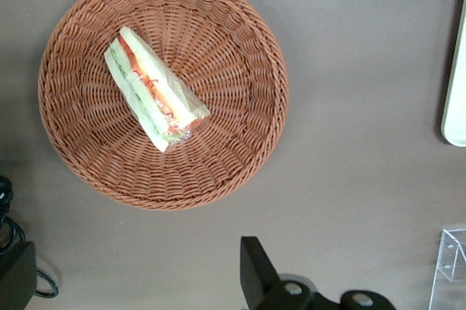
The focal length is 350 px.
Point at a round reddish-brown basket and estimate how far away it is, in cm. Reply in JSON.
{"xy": [75, 133], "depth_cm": 45.0}
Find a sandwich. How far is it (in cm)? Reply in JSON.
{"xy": [156, 90], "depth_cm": 36.7}
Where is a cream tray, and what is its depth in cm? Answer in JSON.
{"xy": [462, 73], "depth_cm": 46.1}
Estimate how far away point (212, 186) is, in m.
0.46
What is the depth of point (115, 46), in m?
0.41
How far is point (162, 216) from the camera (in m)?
0.53
